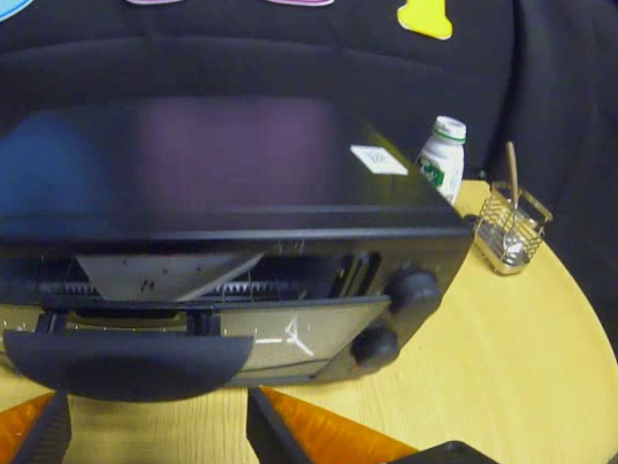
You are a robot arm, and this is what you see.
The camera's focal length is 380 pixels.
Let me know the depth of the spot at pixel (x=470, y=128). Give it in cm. The spot at pixel (x=470, y=128) sits about 94.5 centimeters away.
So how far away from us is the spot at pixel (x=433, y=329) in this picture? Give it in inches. Depth: 14.8 inches.
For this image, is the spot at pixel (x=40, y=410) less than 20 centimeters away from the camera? Yep
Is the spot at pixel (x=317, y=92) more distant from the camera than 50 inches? Nope
